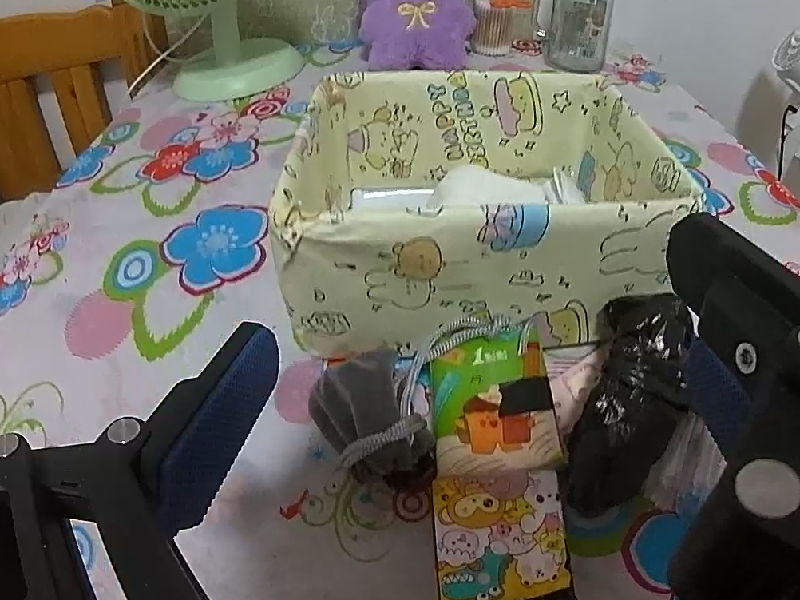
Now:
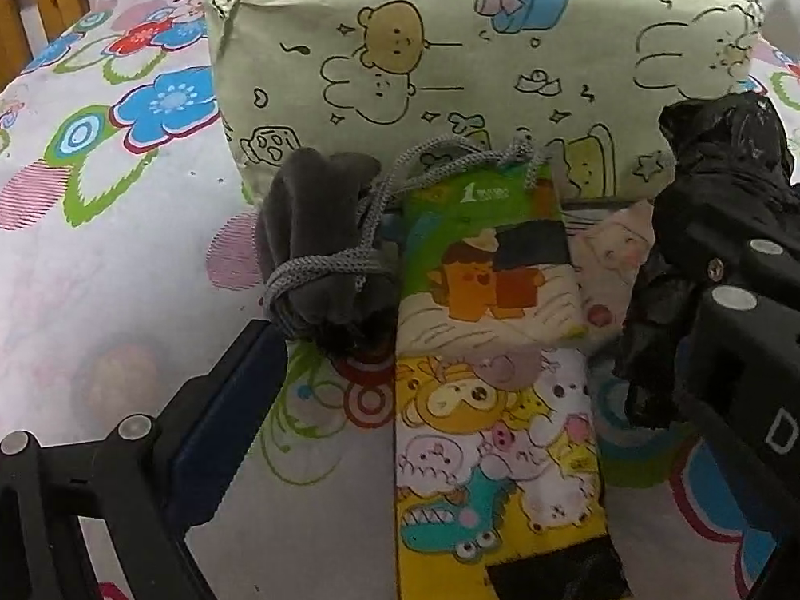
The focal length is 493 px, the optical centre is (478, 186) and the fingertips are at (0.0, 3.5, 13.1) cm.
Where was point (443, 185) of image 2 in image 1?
[459, 349]
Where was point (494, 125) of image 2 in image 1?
[494, 306]
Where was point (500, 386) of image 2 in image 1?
[501, 496]
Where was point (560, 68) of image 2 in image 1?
[542, 268]
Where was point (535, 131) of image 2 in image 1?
[524, 307]
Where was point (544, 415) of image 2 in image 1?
[530, 514]
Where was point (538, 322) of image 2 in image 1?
[532, 453]
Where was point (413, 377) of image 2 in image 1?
[444, 492]
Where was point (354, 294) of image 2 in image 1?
[410, 449]
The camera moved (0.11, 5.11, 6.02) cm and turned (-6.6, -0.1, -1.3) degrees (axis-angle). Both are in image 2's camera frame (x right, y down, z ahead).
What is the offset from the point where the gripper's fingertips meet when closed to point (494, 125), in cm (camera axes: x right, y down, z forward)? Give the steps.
Same point in image 1: (494, 306)
Lens distortion: small
With the camera's turn undone = (494, 306) rotated by (6.6, 0.1, 1.3) degrees = (492, 248)
Disparity in y = 248 - 125 = 123 px
Pixels from centre = 248 - 186 = 62 px
Depth = (focal length × move down - pixels from centre × move ahead) / disparity = (493 × 5.11 - 62 × 6.02) / 123 = (2519.23 - 373.24) / 123 = 2145.99 / 123 = 17.4 cm
Right of the camera = (x - centre x) × depth / focal length = (494 - 478) × 17.4 / 493 = 0.6 cm
Down from the camera = (y - centre y) × depth / focal length = (125 - 186) × 17.4 / 493 = -2.2 cm
Offset = (right, down, depth) - fingertips = (0.6, -2.2, 17.4) - (0.0, 3.5, 13.1) = (0.6, -5.7, 4.3) cm
Would the fingertips close on that exact spot? no
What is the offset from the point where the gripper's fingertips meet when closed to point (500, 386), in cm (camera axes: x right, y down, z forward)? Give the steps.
Same point in image 1: (501, 496)
Lens distortion: too large to triangulate
Depth by eye ≈ 11.9 cm
Right of the camera ≈ 0.6 cm
Down from the camera ≈ 5.1 cm
Offset = (right, down, depth) - fingertips = (0.6, 5.1, 11.9) - (0.0, 3.5, 13.1) = (0.6, 1.6, -1.2) cm
Would the fingertips close on that exact spot? maybe
